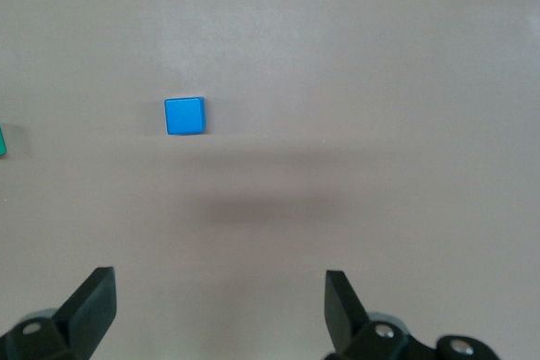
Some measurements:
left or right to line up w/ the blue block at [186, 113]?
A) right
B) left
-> B) left
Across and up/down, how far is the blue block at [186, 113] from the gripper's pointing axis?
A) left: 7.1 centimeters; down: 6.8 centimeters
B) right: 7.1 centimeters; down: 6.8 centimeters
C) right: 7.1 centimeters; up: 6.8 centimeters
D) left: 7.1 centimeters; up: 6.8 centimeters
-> D) left: 7.1 centimeters; up: 6.8 centimeters
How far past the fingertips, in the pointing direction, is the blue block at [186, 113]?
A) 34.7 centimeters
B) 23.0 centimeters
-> A) 34.7 centimeters
